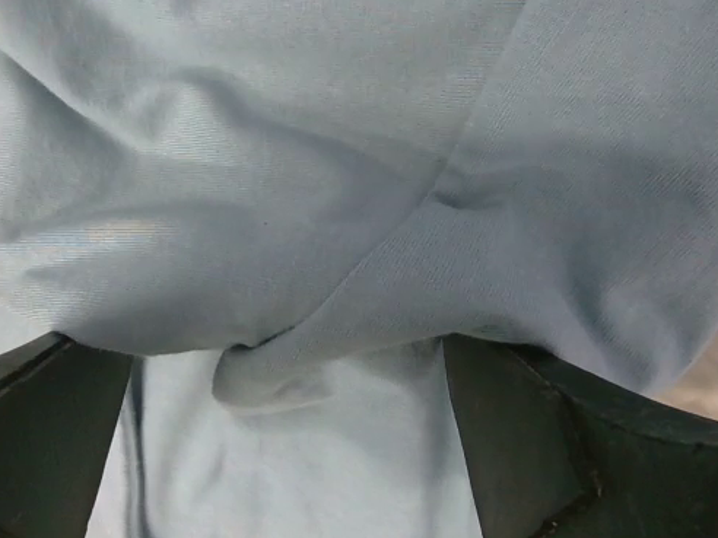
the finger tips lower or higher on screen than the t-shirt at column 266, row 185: Lower.
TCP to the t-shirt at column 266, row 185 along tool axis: 1.9 cm.
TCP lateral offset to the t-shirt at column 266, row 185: Left 0.5 cm.
